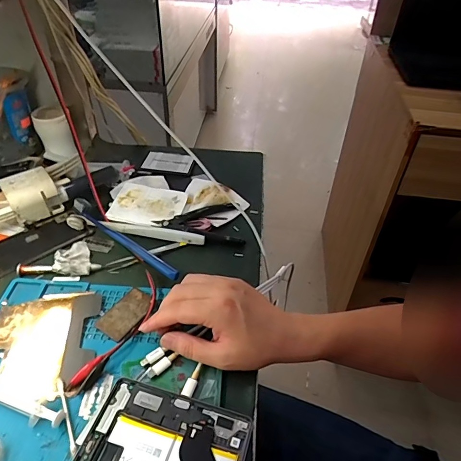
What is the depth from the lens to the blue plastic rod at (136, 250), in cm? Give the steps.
Opposite edges: (81, 212), (178, 278)
Real size parallel to the image plane ≈ 14.5 cm
Size in pixels = √((178 − 81)² + (278 − 212)²) = 117 px
Focal length ≈ 380 px
Distance from the camera = focal length × real size ÷ size in pixels = 380 × 14.5 ÷ 117 = 47.1 cm
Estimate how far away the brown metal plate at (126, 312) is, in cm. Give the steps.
Opposite edges: (105, 334), (149, 294)
Real size parallel to the image plane ≈ 6.4 cm
Size in pixels = √((149 − 105)² + (334 − 294)²) = 59 px
Distance from the camera = focal length × real size ÷ size in pixels = 380 × 6.4 ÷ 59 = 41.2 cm
